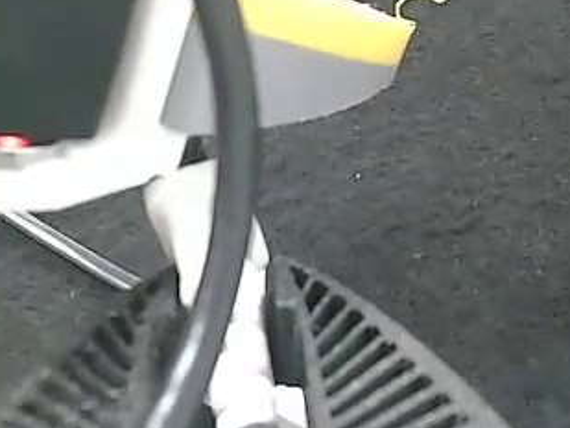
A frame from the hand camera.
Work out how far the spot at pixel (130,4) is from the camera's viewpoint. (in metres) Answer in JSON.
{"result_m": 0.112}
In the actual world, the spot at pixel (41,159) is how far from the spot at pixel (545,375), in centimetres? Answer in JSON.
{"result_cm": 13.1}
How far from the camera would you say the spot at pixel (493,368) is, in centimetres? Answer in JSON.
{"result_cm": 19.7}
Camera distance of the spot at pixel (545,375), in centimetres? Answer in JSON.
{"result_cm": 19.6}
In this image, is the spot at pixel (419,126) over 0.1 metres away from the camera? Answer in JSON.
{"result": true}
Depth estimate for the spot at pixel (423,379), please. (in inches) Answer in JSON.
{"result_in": 4.0}
